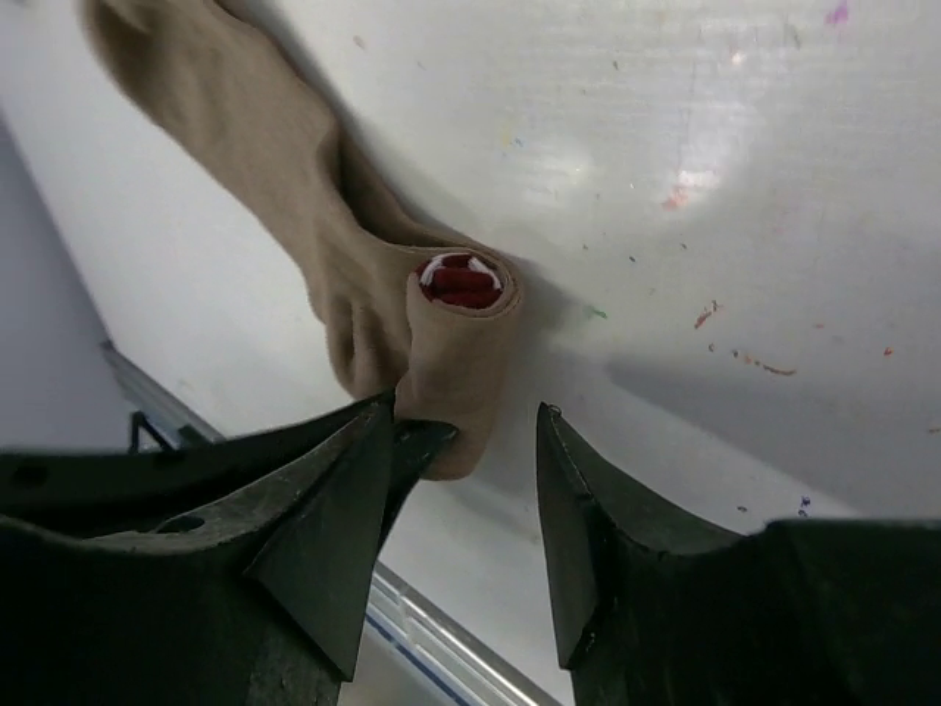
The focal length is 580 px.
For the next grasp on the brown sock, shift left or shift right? Left
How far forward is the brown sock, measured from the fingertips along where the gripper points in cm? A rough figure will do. About 13 cm
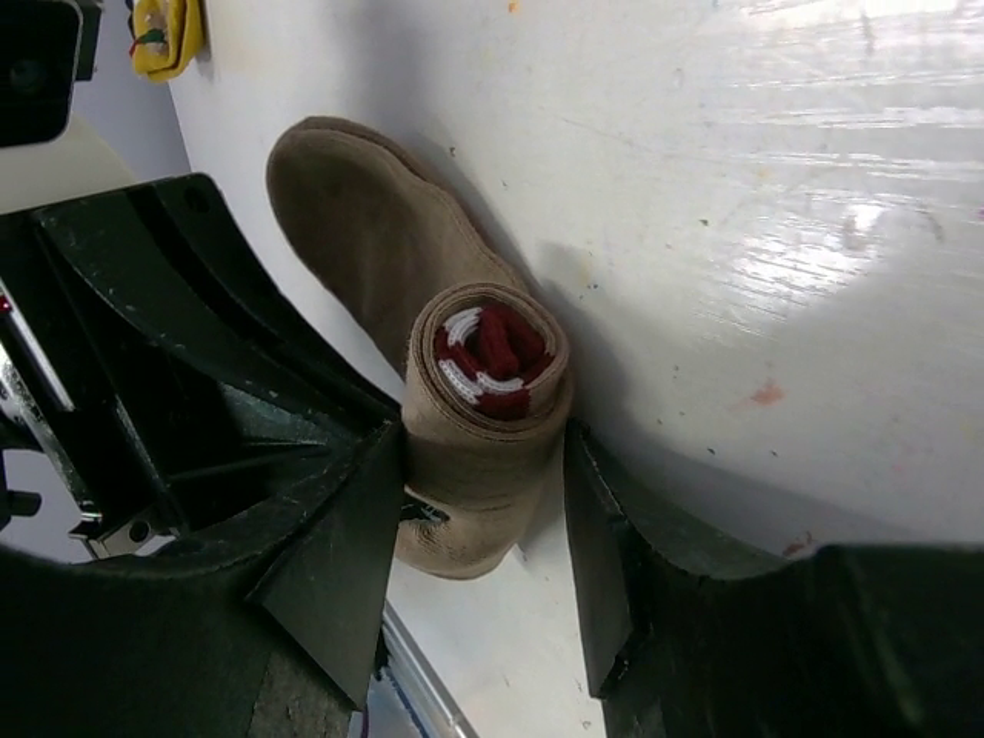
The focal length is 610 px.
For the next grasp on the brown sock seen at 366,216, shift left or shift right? Left
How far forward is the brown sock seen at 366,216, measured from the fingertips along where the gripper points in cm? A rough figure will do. About 8 cm
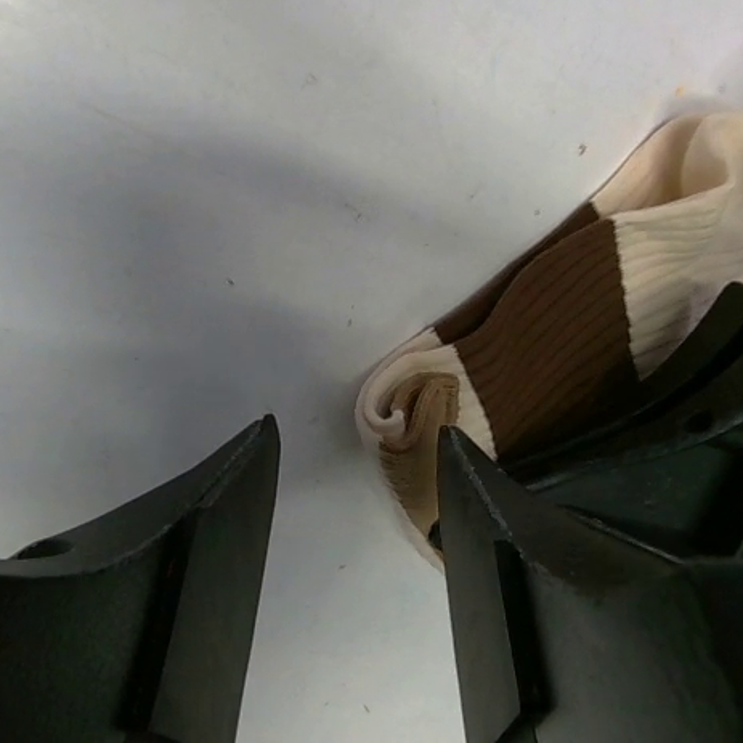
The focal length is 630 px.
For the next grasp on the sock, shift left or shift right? Right
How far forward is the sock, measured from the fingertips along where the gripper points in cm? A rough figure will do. About 5 cm
